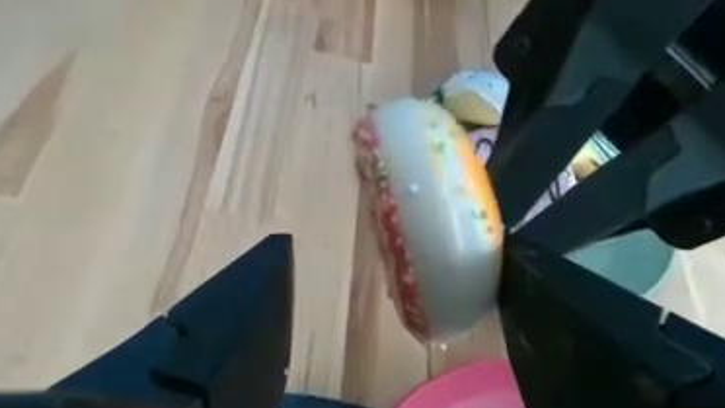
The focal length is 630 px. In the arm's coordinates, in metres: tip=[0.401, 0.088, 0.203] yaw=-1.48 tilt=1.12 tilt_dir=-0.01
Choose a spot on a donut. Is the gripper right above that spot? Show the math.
Donut: at (433, 211)
Spot straight below the gripper: (402, 258)
Error right in the picture ≈ 0.002 m
Error up in the picture ≈ 0.001 m
Picture right, in the arm's axes = (cos(yaw), sin(yaw)) = (cos(-1.48), sin(-1.48)) = (0.091, -0.996)
Picture up, in the arm's axes = (-sin(yaw), cos(yaw)) = (0.996, 0.091)
Move = error right × picture right + error up × picture up = 0.002 × (0.091, -0.996) + 0.001 × (0.996, 0.091) = (0.001, -0.002) m
Goal = tip + move = (0.401, 0.088) + (0.001, -0.002) = (0.402, 0.086) m
Length of the move = √(0.001² + (-0.002)²) = 0.002 m
Lined up (within 0.02 m)? 0.002 < 0.02, so yes
